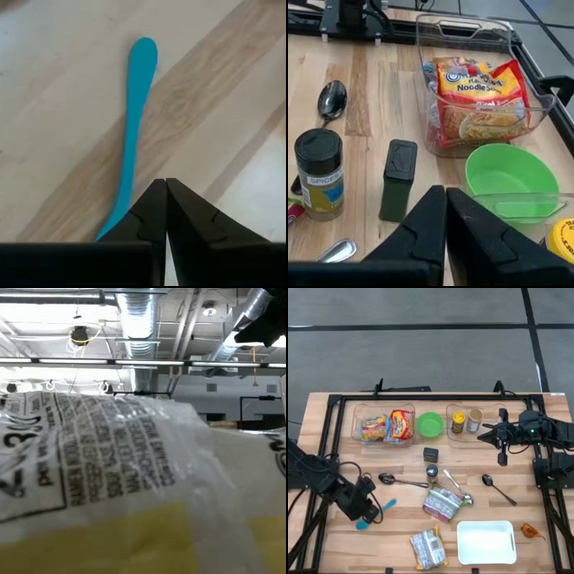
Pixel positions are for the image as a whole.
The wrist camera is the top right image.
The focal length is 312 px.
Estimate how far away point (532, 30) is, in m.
3.047
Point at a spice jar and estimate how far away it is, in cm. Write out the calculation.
Position in the image: (318, 173)
Opposite edges: (297, 174), (342, 172)
Size in pixels = sqrt((342 - 297)**2 + (174 - 172)**2) = 45 px
Actual size ~ 4.3 cm
Depth = focal length * actual size / size in pixels = 312 * 4.3 / 45 = 29.8 cm
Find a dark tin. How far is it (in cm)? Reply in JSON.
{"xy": [397, 180], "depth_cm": 31.2}
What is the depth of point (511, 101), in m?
0.426
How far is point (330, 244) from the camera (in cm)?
33.6
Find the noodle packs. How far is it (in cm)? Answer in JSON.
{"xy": [479, 94], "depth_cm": 41.8}
